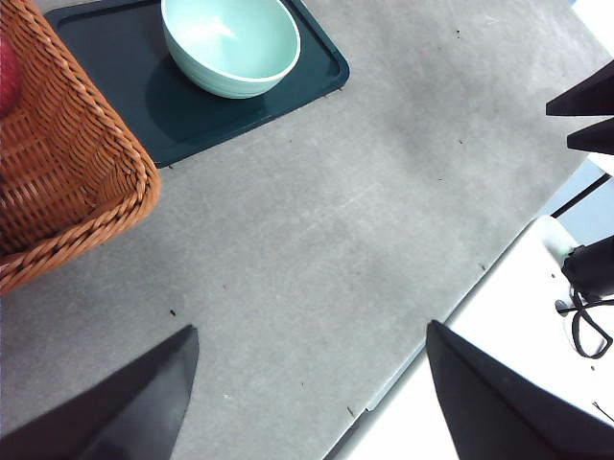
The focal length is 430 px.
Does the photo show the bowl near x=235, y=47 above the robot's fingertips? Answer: yes
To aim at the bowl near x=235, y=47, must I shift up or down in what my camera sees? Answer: up
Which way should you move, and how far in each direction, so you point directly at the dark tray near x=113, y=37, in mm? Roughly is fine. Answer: left 177, up 95
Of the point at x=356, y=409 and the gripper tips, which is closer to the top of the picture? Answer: the gripper tips
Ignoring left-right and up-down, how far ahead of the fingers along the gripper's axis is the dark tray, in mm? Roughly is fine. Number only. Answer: 315
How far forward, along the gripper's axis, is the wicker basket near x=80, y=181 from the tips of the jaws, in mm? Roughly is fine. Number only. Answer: 207
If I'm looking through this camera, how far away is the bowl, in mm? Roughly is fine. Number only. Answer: 431
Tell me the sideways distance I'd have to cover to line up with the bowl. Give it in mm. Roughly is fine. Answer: left 79
